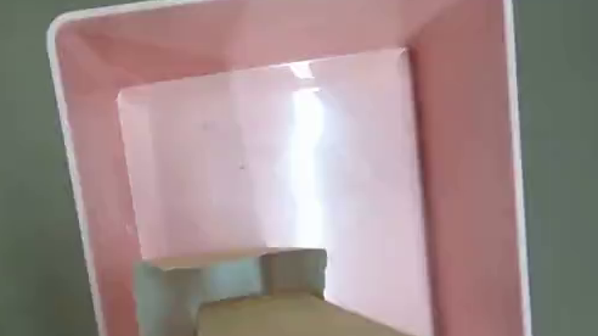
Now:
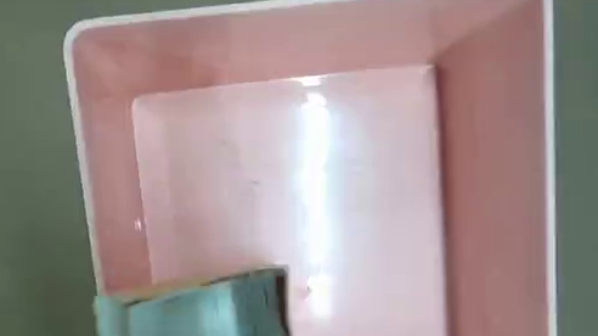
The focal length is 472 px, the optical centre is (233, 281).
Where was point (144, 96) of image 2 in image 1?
[129, 89]
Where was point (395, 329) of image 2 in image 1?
[385, 307]
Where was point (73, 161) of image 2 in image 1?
[62, 155]
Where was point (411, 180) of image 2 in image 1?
[395, 161]
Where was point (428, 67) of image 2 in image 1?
[402, 50]
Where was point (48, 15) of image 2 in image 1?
[29, 11]
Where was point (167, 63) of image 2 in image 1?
[150, 55]
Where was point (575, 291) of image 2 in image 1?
[557, 263]
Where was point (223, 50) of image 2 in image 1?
[205, 39]
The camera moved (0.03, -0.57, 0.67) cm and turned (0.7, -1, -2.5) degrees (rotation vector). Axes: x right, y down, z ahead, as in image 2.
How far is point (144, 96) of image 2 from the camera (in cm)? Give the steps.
In image 1: (129, 89)
Lens distortion: small
Corrected for the turn = (129, 89) rotated by (-0.7, 1, 2.5) degrees = (146, 92)
Parallax in y = 92 - 96 = -4 px, too small to triangulate
Estimated depth ~ 32.9 cm
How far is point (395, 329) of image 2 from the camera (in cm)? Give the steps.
In image 1: (385, 307)
Lens distortion: small
Corrected for the turn = (385, 307) rotated by (-0.7, 1, 2.5) degrees = (393, 320)
Parallax in y = 320 - 329 = -9 px, too small to triangulate
Estimated depth ~ 34.8 cm
